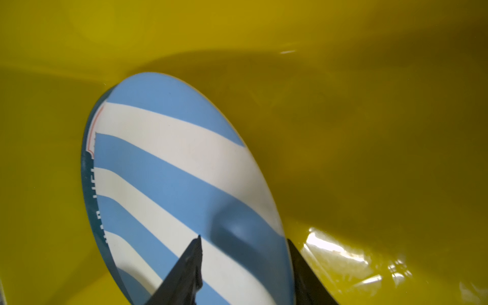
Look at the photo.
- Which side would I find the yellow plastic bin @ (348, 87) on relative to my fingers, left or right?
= right
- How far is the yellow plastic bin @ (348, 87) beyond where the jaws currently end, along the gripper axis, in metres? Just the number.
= 0.030
